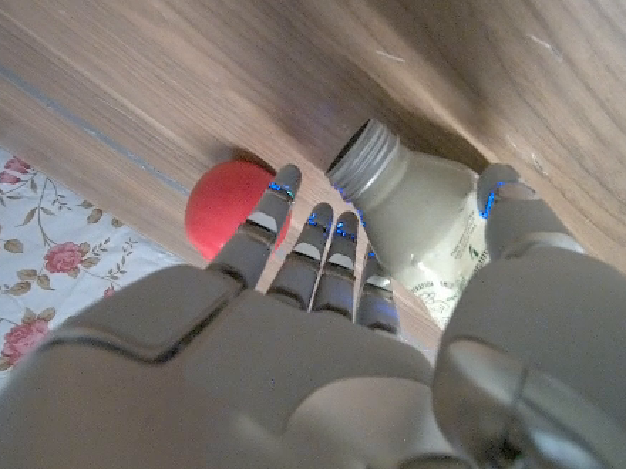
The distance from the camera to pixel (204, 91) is 216 millimetres.
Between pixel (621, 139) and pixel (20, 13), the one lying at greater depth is pixel (20, 13).
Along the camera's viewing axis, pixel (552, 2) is 103 millimetres out.
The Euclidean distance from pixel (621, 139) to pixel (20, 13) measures 371 millimetres.
